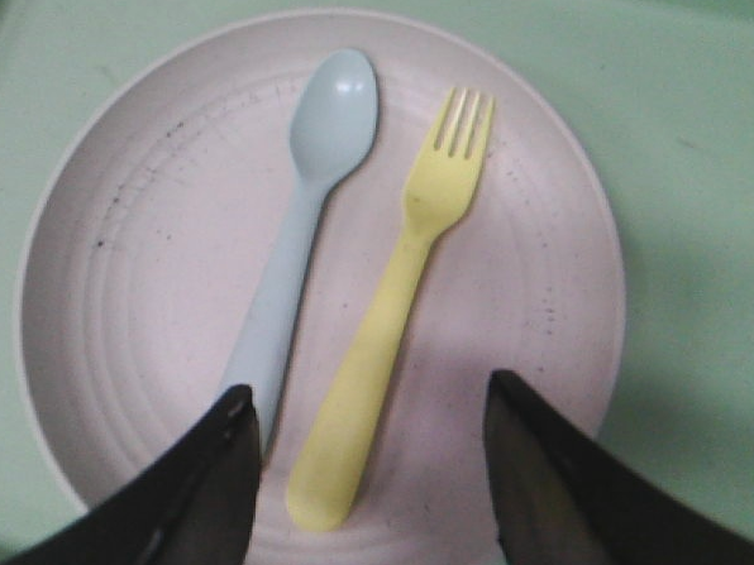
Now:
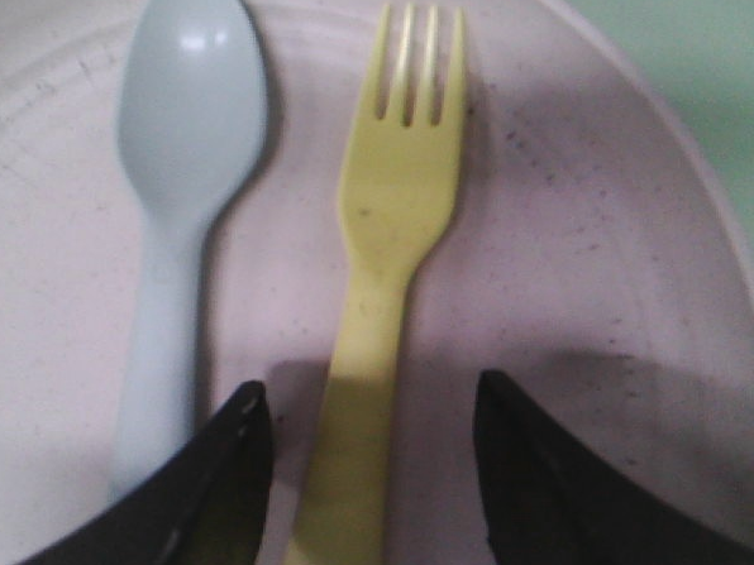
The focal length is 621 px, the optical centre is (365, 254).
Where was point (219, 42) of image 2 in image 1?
[357, 90]
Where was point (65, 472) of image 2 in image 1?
[221, 307]
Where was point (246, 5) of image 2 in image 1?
[375, 73]
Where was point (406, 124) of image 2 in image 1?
[450, 155]
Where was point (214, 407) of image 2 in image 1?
[309, 290]
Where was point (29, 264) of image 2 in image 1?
[224, 192]
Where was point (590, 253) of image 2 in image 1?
[542, 249]
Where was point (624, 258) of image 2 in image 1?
[560, 253]
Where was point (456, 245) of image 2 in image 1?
[466, 230]
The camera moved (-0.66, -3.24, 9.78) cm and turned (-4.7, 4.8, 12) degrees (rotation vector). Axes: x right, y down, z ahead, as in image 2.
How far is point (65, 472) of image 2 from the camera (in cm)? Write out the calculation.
Match in image 1: (221, 307)
Lens distortion: small
Without the rotation = (221, 307) rotated by (4.7, -4.8, -12) degrees = (176, 292)
Shift in y = 292 - 472 = -180 px
Pixels from centre = 292 - 254 = 38 px
Depth = (focal length * move down - pixels from centre * move ahead) / shift = (621 * (-3.24) - 38 * 9.78) / (-180) = (-2012.04 - 371.64) / (-180) = -2383.68 / (-180) = 13.2 cm
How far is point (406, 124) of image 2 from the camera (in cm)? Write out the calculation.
Match in image 1: (450, 155)
Lens distortion: small
Without the rotation = (450, 155) rotated by (4.7, -4.8, -12) degrees = (371, 93)
Shift in x = 371 - 406 = -35 px
Pixels from centre = 371 - 365 = 6 px
Depth = (focal length * move right - pixels from centre * move ahead) / shift = (621 * (-0.66) - 6 * 9.78) / (-35) = (-409.86 - 58.68) / (-35) = -468.54 / (-35) = 13.4 cm
